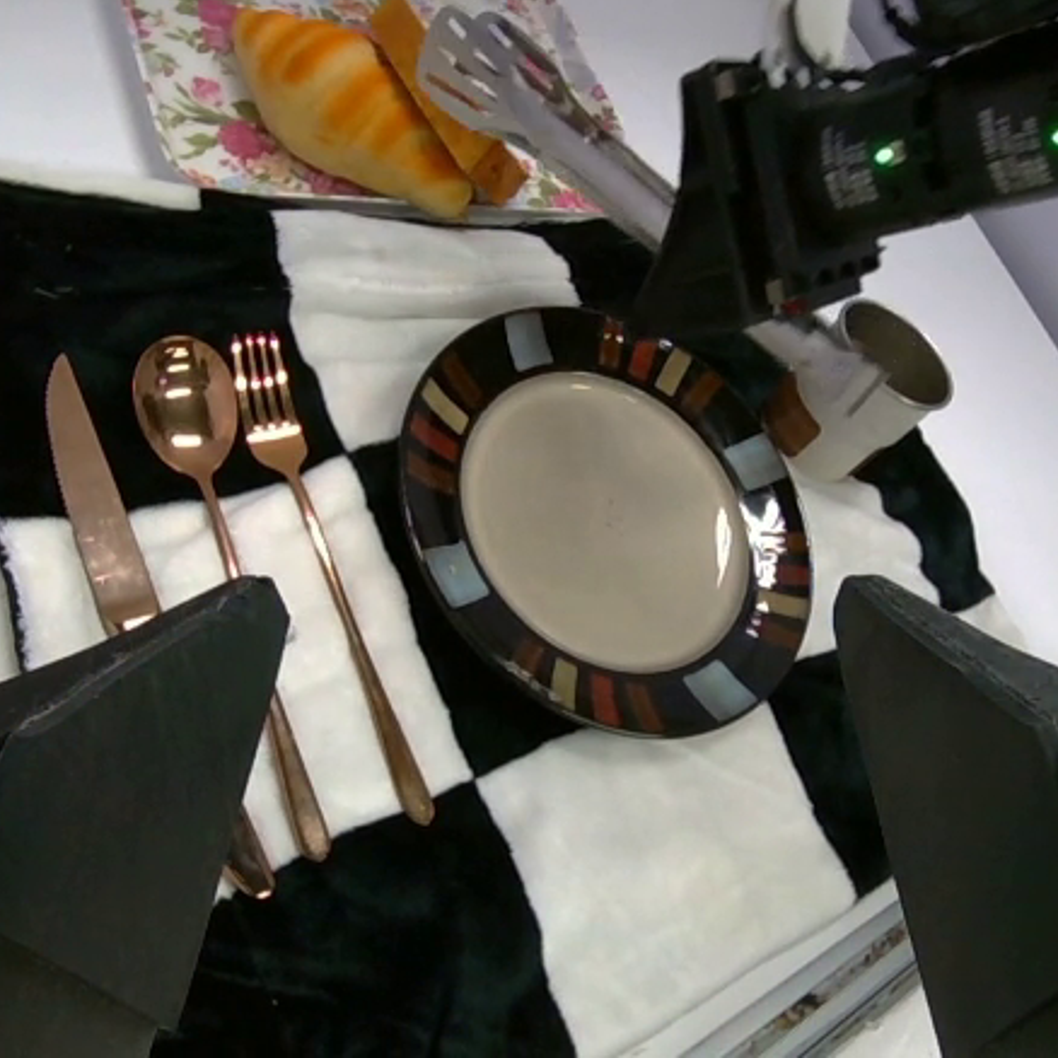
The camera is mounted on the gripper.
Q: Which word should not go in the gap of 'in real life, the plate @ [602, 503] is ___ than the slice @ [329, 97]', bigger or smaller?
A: smaller
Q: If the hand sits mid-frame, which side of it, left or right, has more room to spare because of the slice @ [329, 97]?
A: right
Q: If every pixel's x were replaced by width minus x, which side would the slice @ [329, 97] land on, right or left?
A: right
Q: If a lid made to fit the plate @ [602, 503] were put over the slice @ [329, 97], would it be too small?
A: no
